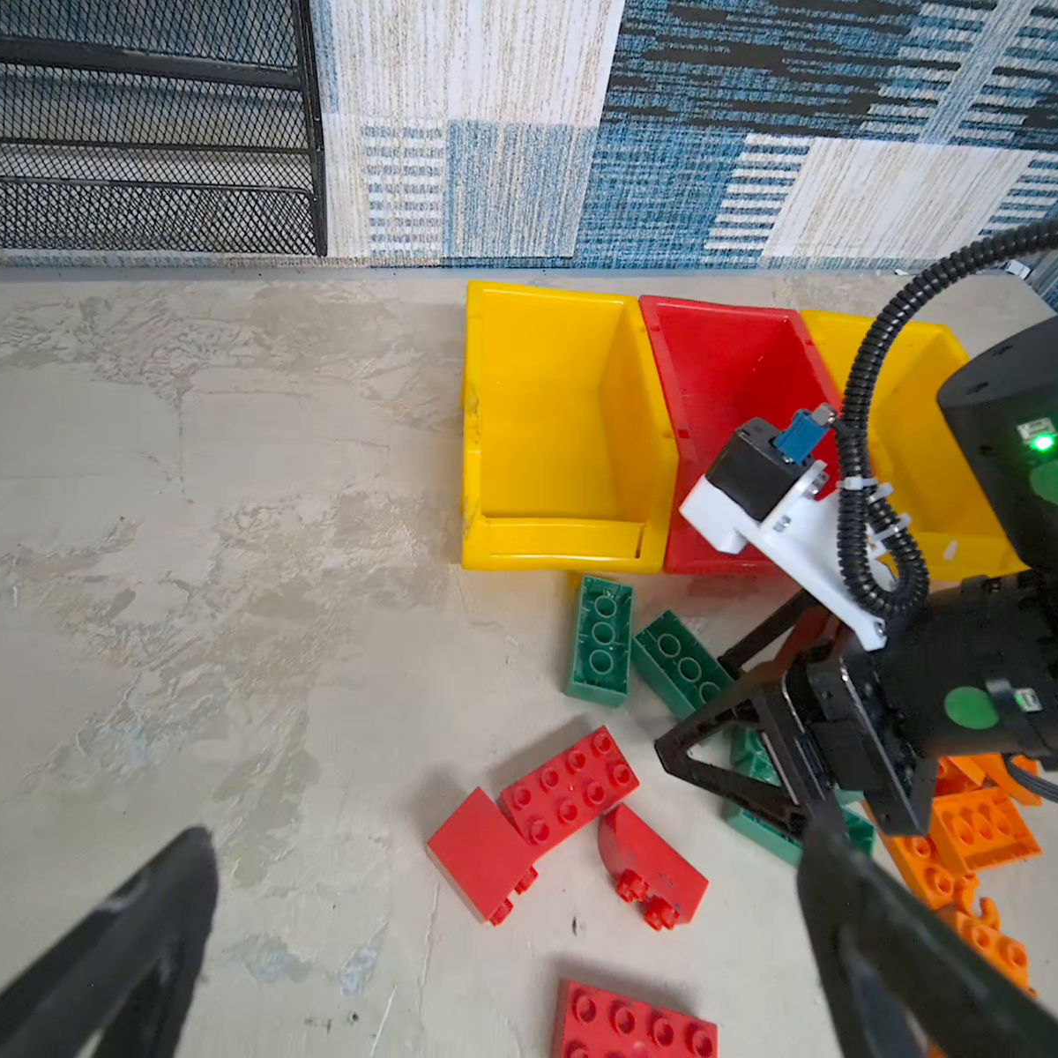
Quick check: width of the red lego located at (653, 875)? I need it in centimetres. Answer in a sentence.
The span of the red lego located at (653, 875) from edge to edge is 3.1 centimetres.
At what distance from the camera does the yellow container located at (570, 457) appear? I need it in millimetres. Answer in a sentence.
Seen from the camera, the yellow container located at (570, 457) lies at a depth of 425 millimetres.
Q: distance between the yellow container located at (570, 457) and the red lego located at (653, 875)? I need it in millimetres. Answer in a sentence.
The vector from the yellow container located at (570, 457) to the red lego located at (653, 875) has a length of 249 millimetres.
